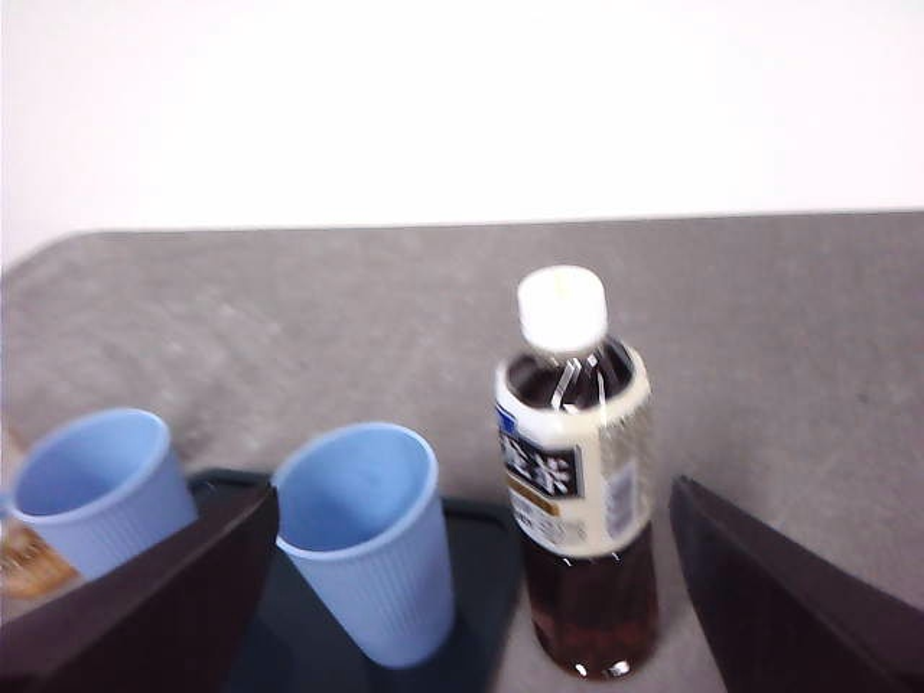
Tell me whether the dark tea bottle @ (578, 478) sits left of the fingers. no
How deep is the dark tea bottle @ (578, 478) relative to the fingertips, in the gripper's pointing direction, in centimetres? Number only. 10.3
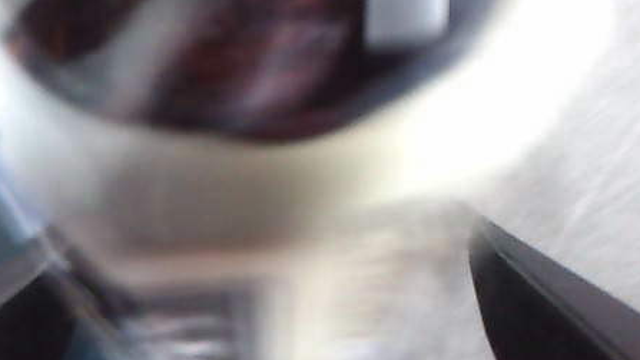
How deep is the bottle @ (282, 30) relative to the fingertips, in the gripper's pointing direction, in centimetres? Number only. 17.4
